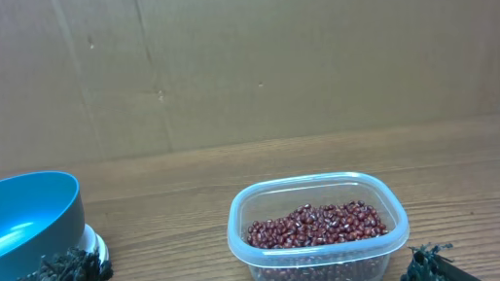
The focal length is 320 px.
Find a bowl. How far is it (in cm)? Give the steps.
Location: (335, 269)
Edges: (229, 245), (408, 225)
Span in the image = sqrt((408 - 229)**2 + (245 - 225)**2) = 180 px
Physical span ~ 15.0 cm
Distance from the camera = focal length * physical span / span in the image = 320 * 15.0 / 180 = 26.7 cm
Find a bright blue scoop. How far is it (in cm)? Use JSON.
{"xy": [16, 219], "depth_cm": 37.3}
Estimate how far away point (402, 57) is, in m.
0.581
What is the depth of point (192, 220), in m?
0.426
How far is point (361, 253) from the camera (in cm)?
24.7
